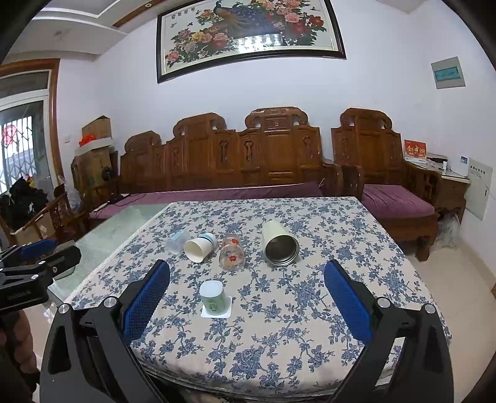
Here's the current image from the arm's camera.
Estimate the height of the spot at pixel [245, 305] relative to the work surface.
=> Around 0 mm.
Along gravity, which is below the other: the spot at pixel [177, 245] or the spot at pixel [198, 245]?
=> The spot at pixel [177, 245].
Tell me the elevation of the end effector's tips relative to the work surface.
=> Around 247 mm.
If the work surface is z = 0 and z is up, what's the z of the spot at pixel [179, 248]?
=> Around 20 mm.
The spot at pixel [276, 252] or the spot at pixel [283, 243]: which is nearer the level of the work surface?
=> The spot at pixel [276, 252].
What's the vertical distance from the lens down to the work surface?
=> Around 331 mm.
